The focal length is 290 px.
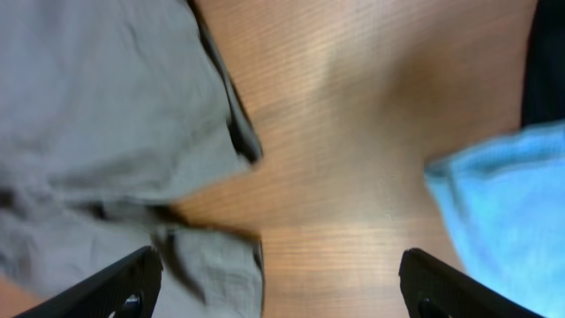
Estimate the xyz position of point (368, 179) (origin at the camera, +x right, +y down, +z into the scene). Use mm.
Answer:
(72, 18, 233)

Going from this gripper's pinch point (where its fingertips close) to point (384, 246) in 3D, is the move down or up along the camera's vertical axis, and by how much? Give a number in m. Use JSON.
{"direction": "down", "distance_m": 0.044}

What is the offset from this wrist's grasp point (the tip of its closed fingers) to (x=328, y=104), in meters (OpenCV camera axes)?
(0.038, -0.076, 0.127)

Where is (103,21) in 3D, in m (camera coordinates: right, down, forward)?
(-0.163, -0.126, 0.262)

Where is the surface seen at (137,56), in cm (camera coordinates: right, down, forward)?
(-13.3, -9.4, 26.5)

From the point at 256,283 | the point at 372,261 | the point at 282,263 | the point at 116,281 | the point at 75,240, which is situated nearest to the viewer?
the point at 116,281

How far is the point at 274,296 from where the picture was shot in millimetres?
321

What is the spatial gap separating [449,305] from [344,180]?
0.568 feet

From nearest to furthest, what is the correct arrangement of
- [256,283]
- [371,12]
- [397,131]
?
[371,12]
[397,131]
[256,283]

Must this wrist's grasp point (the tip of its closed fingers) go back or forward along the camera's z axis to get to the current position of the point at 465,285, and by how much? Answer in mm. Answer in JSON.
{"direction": "back", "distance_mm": 29}

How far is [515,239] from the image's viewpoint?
7.99 inches

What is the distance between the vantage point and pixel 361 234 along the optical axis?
254mm

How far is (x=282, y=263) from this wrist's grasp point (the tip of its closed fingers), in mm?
218

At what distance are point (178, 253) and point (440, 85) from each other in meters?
0.322

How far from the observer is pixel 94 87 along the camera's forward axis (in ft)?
0.972

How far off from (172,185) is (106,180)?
100mm

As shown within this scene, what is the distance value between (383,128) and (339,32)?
77 millimetres

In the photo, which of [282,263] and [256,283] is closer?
[282,263]

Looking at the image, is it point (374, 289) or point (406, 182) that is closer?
point (406, 182)

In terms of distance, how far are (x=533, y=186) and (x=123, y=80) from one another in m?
0.348

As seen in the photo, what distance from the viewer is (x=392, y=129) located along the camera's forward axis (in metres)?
0.212

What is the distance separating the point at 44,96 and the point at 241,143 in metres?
0.253

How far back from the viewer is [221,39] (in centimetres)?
23.1

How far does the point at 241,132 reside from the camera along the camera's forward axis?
0.843 ft

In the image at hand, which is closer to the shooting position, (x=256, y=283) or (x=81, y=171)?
(x=256, y=283)

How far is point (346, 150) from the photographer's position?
231mm

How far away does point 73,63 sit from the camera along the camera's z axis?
294 mm
